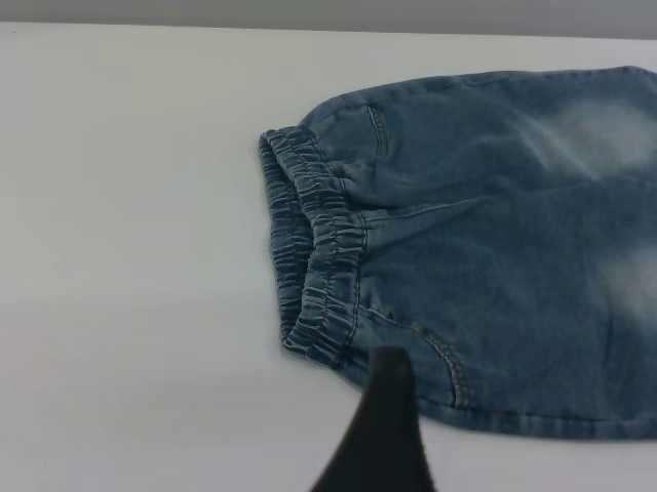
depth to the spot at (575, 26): 0.886m
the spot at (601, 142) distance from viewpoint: 0.612m
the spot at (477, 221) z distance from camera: 0.538m
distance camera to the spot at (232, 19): 0.738m
